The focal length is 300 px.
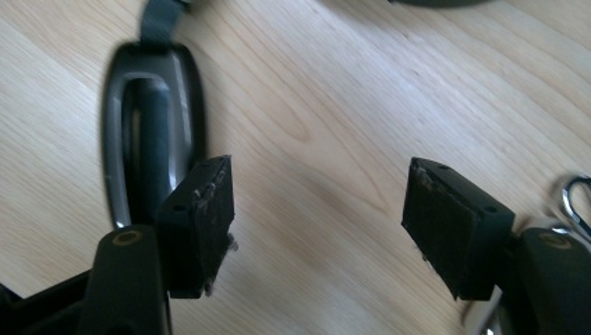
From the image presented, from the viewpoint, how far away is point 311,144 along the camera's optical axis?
132 millimetres

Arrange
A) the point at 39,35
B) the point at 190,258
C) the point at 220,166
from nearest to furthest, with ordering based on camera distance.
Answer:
the point at 190,258 < the point at 220,166 < the point at 39,35

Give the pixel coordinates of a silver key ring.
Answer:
(576, 191)

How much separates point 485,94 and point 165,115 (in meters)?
0.14

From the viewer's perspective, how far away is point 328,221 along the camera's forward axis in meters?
0.14

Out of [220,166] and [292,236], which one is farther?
[292,236]

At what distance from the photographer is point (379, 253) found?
13.8 cm

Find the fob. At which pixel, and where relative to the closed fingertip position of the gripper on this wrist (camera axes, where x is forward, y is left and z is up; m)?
[149,131], offset (0.002, 0.064, 0.020)

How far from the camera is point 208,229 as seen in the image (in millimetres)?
75

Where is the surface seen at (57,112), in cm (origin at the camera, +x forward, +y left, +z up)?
(12.4, 9.8, 2.3)

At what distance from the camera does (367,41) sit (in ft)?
0.42

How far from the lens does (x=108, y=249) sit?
0.06 m

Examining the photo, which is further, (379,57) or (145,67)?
(379,57)

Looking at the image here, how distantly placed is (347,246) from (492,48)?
0.355 feet

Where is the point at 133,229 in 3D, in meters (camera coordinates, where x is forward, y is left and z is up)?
(0.068, 0.036, -0.014)

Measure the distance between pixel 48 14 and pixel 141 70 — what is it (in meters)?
0.05

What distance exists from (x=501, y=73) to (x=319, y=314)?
13.6 centimetres

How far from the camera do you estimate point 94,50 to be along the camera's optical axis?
0.403ft

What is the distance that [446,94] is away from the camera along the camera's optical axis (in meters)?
0.13
